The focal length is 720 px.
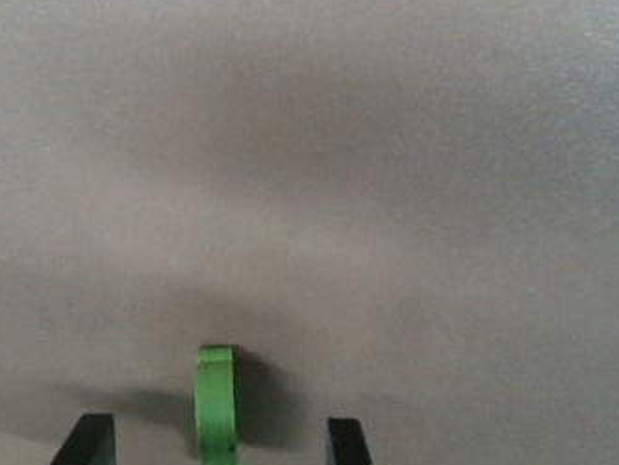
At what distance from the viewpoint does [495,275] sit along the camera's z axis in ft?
0.544

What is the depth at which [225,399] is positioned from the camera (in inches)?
6.18

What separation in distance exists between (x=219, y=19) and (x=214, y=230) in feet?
0.148

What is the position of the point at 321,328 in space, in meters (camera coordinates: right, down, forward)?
(0.003, 0.022, 0.167)

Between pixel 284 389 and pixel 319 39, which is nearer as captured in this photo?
pixel 319 39

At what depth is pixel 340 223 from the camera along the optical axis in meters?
0.159

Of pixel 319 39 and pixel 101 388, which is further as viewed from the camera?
pixel 101 388

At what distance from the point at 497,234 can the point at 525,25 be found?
45 millimetres

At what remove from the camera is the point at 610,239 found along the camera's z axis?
16.5 centimetres

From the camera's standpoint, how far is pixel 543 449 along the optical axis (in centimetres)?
18.2

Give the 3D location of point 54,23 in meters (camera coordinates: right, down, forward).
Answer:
(-0.052, -0.042, 0.141)

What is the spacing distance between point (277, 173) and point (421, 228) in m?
0.034

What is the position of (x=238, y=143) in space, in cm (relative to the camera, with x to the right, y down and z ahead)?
(-1.5, -1.9, 15.2)

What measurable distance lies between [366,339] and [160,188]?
5.9 centimetres

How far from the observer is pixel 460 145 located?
0.509 feet

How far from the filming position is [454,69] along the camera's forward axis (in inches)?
5.90

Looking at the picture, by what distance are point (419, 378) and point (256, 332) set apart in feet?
0.133

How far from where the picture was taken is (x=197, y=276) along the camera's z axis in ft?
0.528

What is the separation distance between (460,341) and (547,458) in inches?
1.60

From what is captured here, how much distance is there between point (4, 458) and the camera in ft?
0.569
